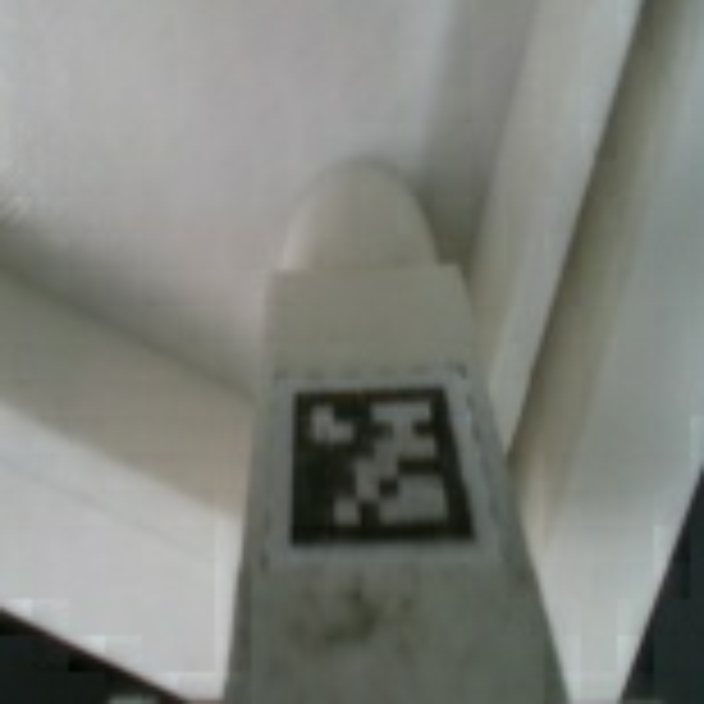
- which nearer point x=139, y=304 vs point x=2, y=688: Point x=139, y=304
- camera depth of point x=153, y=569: 5 inches
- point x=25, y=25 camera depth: 5 inches
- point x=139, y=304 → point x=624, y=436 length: 4 inches
